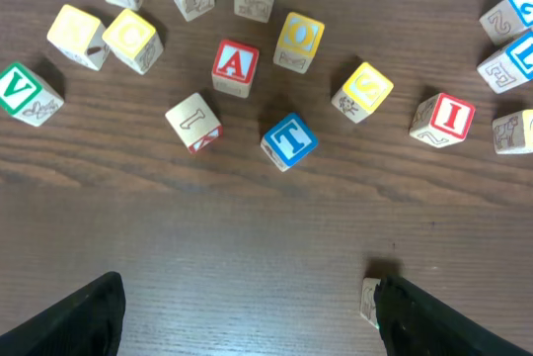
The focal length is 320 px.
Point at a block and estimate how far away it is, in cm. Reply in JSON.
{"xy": [22, 93], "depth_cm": 22.7}
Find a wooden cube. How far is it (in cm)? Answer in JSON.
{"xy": [77, 30], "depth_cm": 23.3}
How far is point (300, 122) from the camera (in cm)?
23.5
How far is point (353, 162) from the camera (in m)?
0.265
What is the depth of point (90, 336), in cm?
7.8
